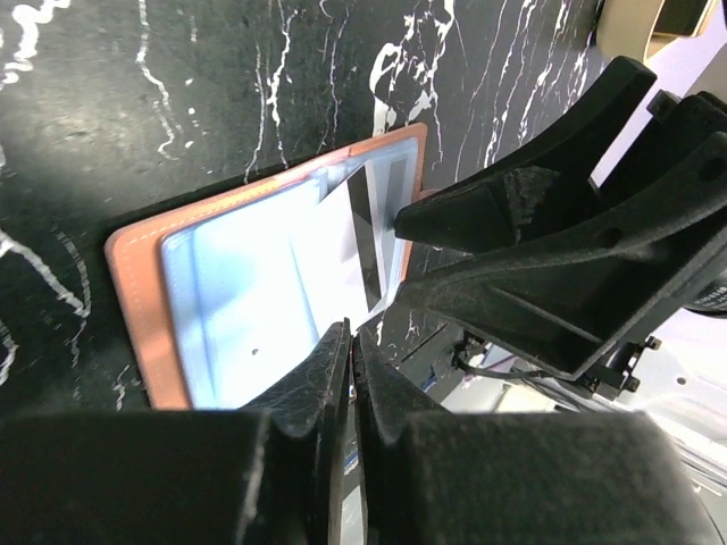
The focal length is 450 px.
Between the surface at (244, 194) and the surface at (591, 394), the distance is 17.0 in.
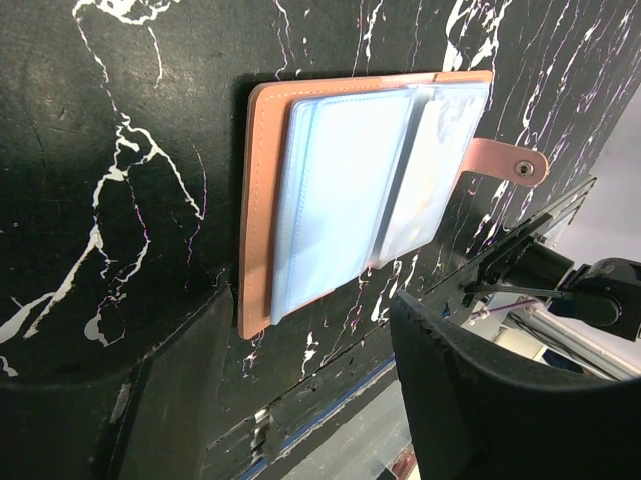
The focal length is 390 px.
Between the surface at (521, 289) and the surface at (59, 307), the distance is 18.2 in.
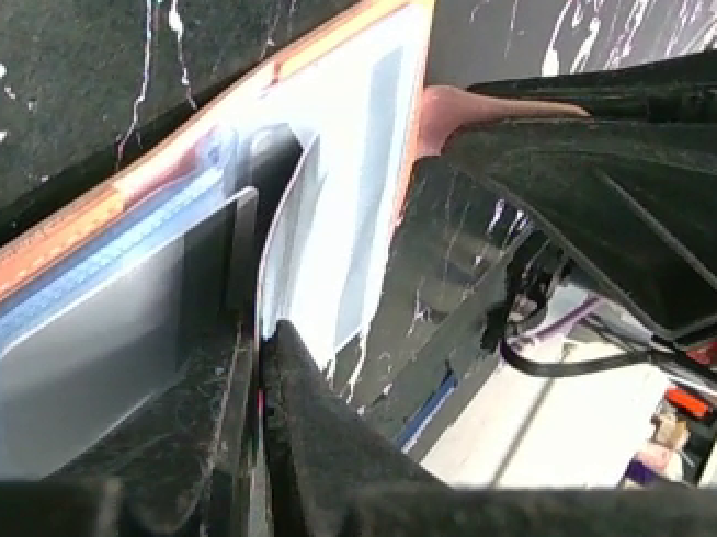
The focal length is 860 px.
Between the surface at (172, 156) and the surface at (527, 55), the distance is 7.3 in.
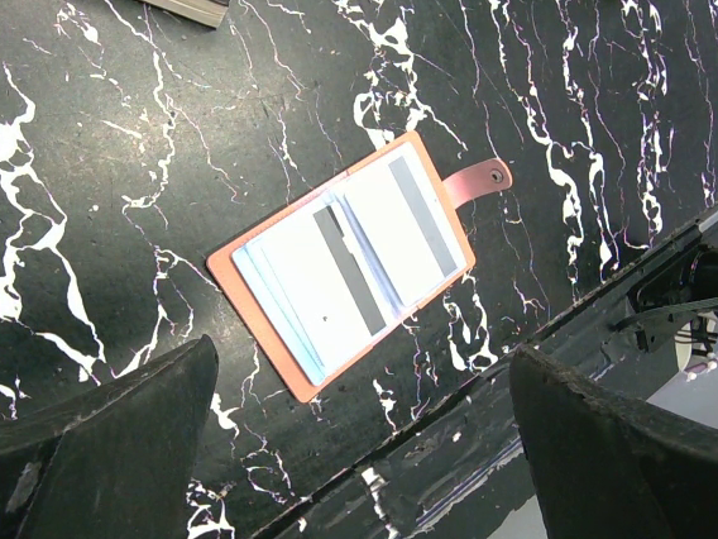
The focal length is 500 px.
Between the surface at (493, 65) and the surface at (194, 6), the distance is 8.2 in.
